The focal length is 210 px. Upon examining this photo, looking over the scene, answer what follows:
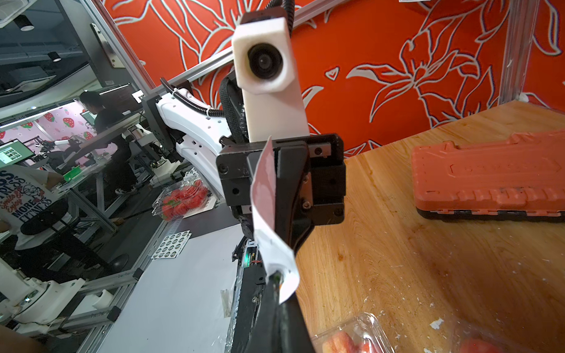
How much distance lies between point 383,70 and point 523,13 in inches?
13.49

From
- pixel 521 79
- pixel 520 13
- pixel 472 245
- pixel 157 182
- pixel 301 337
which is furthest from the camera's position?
pixel 157 182

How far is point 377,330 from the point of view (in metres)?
0.278

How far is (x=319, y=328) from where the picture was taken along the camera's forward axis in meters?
0.363

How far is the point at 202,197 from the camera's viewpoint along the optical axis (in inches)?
33.95

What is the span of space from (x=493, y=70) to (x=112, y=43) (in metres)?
1.130

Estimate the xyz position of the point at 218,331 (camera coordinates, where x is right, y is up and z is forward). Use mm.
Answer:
(-131, -297, 427)

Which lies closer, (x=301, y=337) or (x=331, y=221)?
(x=301, y=337)

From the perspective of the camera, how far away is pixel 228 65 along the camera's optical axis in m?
0.623

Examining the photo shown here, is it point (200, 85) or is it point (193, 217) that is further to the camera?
point (193, 217)

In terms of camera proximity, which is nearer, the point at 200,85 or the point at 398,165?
the point at 398,165

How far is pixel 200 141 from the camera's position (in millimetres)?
403

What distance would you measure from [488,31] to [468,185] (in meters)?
0.484

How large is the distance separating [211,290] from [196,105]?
41.0cm

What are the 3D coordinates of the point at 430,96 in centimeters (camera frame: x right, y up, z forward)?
(47.8, 24.3, 66.4)

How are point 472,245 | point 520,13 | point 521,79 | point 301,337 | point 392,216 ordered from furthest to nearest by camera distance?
point 521,79 > point 520,13 > point 392,216 > point 472,245 > point 301,337

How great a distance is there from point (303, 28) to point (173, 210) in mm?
778

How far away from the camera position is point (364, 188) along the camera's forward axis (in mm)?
575

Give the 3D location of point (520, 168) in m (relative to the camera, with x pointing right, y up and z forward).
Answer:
(0.433, 0.014, 0.377)

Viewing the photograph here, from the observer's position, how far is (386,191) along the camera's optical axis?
0.537 metres

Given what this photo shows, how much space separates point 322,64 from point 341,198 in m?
0.585

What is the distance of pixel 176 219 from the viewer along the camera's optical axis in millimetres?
860

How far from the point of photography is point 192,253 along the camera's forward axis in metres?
0.653
